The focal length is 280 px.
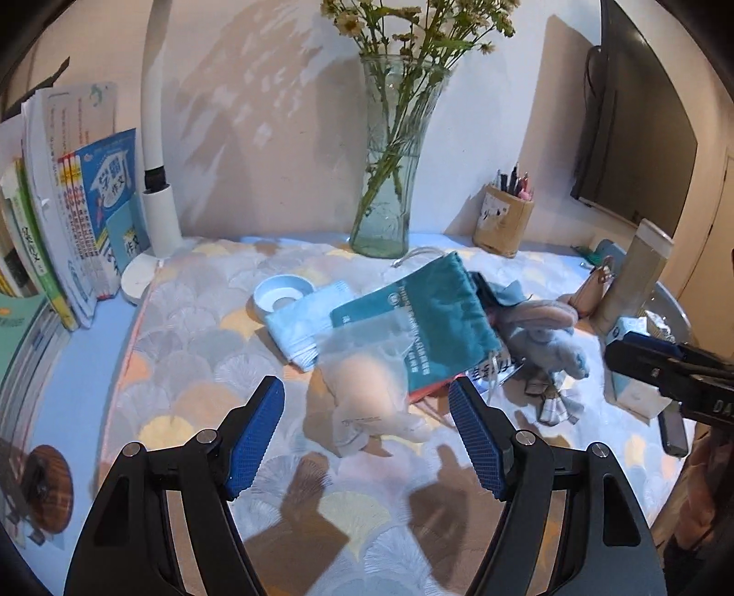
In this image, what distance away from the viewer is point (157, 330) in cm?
23.6

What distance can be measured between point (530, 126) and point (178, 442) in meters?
0.693

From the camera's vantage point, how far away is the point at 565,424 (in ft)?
0.705

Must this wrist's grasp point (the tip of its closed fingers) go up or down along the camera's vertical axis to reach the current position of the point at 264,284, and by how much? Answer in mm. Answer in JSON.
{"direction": "up", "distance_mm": 59}

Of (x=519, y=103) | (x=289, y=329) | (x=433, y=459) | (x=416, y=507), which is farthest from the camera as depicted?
(x=519, y=103)

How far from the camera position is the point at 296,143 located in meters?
0.359

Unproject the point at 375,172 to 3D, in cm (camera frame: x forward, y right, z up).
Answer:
(35.6, 1.5, 18.4)

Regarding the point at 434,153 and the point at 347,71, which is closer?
the point at 347,71

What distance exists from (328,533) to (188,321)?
239mm

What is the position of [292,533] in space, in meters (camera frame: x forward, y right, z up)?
(0.134, -0.046, -0.147)

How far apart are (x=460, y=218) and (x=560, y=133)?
12.64 inches

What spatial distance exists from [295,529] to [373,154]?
15.91 inches

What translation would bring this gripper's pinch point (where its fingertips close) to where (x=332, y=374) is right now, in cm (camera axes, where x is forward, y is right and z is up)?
(7.9, -2.3, -1.7)

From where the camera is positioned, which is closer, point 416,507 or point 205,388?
point 416,507

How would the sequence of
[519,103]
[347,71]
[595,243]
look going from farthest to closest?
[595,243] → [519,103] → [347,71]

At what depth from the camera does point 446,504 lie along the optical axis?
0.160 metres

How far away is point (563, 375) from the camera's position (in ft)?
0.843

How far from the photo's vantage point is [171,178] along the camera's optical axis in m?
0.330

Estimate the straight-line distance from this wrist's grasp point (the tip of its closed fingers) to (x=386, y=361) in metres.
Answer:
0.070

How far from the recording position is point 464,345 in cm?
19.3

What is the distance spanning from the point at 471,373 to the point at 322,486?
0.487 ft

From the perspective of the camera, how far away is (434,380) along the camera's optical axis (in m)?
0.201

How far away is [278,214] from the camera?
425 mm

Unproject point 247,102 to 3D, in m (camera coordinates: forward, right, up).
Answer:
(0.296, -0.164, 0.290)

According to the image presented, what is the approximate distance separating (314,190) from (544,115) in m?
0.483

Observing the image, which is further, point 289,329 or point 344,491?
point 289,329

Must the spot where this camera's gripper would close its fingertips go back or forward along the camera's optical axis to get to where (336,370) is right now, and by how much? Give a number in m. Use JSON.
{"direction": "forward", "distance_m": 0.077}
